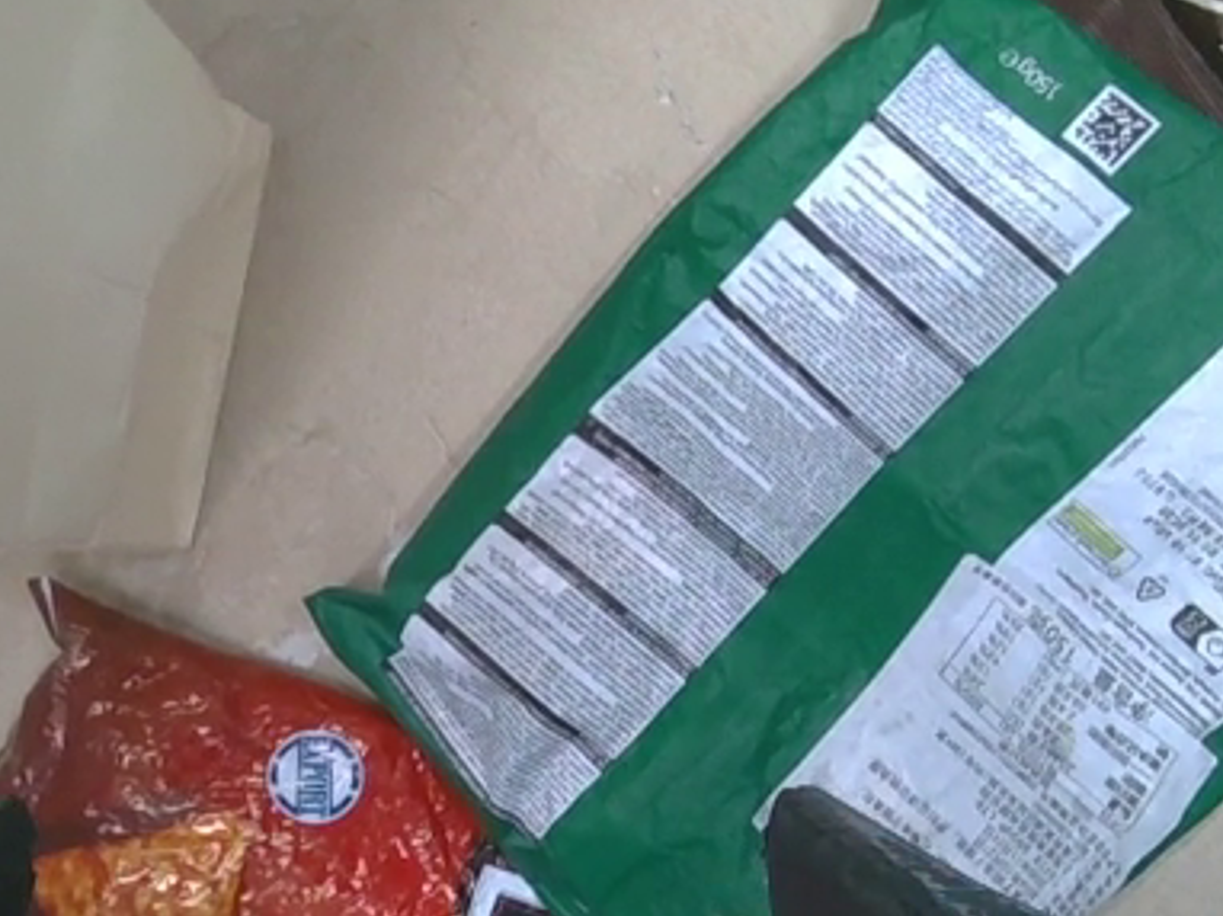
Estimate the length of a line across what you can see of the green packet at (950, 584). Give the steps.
Physical size ≈ 19.4 cm
Opposite edges: (616, 278), (1206, 819)
Size in pixels = √((1206 − 616)² + (819 − 278)²) = 800 px
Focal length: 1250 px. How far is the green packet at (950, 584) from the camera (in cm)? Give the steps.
Depth = focal length × physical size ÷ size in pixels = 1250 × 19.4 ÷ 800 = 30.3 cm
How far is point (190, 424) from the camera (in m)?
0.331
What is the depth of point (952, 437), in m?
0.306
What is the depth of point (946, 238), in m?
0.299
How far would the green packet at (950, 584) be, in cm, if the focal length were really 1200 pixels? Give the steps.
Depth = focal length × physical size ÷ size in pixels = 1200 × 19.4 ÷ 800 = 29.1 cm
